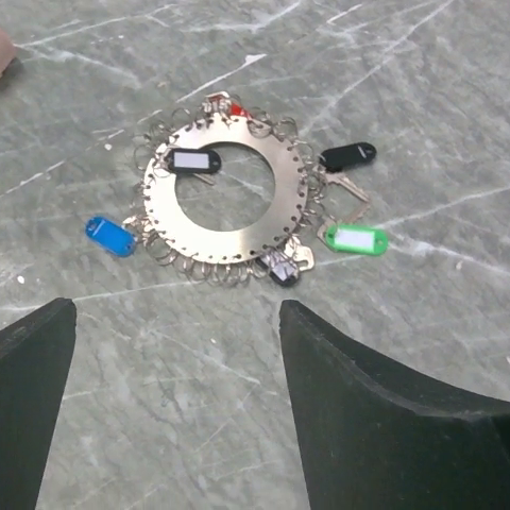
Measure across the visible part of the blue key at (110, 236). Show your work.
Real size ~ 4.8 cm
Edge pixels: (87, 223), (134, 249)
Size in the image = sqrt((134 - 87)**2 + (249 - 223)**2) = 54 px
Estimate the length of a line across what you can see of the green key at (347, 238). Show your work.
Real size ~ 5.2 cm
Edge pixels: (322, 236), (387, 243)
Size in the image = sqrt((387 - 322)**2 + (243 - 236)**2) = 65 px
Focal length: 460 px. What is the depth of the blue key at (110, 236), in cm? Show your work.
Depth = focal length * real size / size in the image = 460 * 4.8 / 54 = 40.9 cm
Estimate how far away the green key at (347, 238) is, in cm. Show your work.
Depth = focal length * real size / size in the image = 460 * 5.2 / 65 = 36.8 cm
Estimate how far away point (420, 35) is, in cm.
43.4
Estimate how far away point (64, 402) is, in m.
0.36
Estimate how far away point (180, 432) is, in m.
0.34
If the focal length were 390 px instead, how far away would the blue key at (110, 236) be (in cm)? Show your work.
Depth = focal length * real size / size in the image = 390 * 4.8 / 54 = 34.7 cm
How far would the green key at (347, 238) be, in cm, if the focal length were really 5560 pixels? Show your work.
Depth = focal length * real size / size in the image = 5560 * 5.2 / 65 = 444.8 cm
